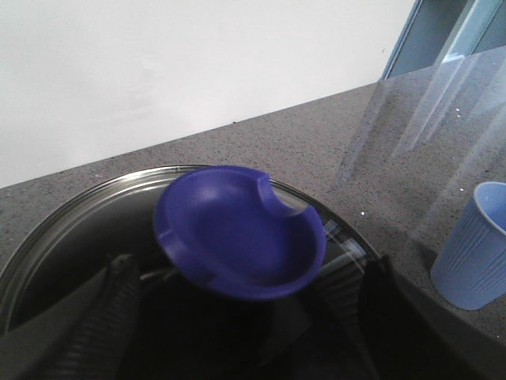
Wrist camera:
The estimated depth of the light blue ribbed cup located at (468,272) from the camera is 0.344 meters.
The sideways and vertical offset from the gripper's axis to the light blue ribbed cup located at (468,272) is 0.191 meters to the right and 0.129 meters down.
